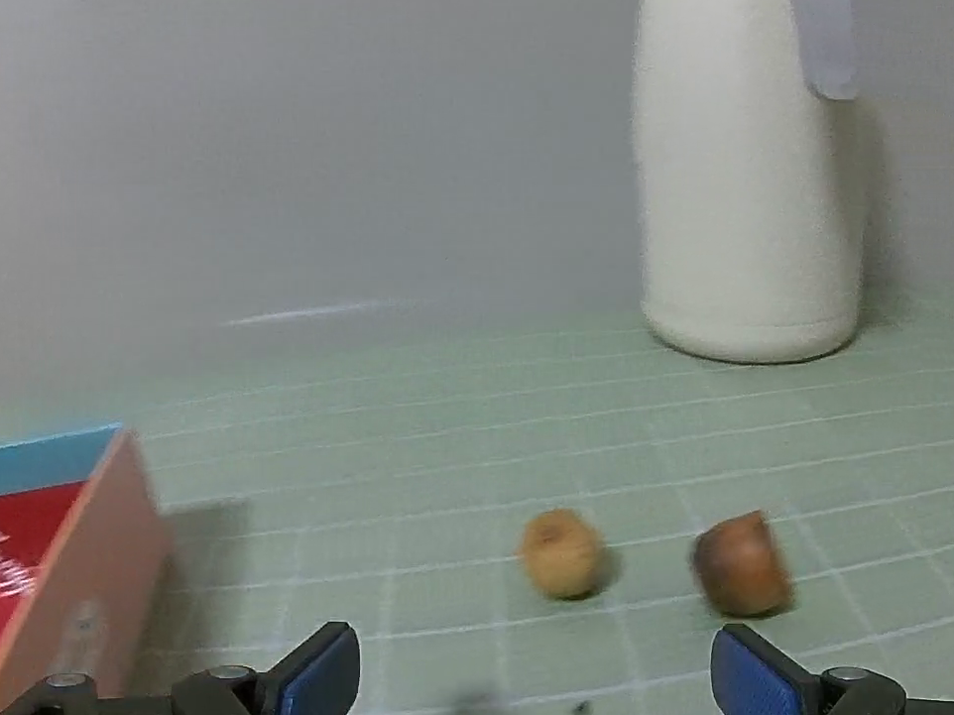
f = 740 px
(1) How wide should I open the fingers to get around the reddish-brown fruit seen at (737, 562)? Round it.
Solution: around 1 in
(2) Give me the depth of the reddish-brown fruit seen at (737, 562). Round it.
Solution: around 8 in
